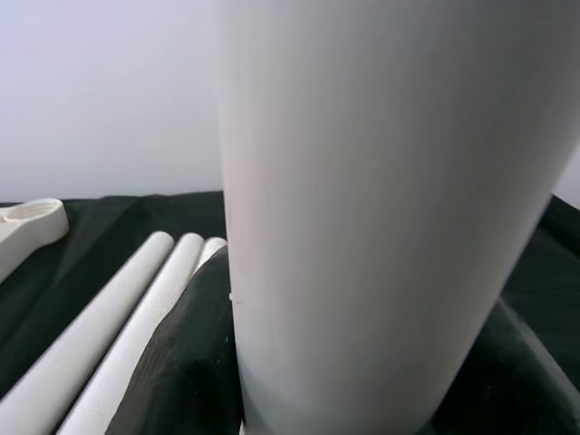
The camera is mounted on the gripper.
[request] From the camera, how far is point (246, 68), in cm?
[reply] 4.6 centimeters
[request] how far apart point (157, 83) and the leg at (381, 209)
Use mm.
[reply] 454 millimeters
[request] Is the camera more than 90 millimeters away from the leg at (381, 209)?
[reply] nope
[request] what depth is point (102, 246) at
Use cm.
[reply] 35.9 centimeters
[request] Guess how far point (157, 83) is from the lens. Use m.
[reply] 0.437 meters
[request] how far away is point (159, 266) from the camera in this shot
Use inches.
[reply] 12.2 inches
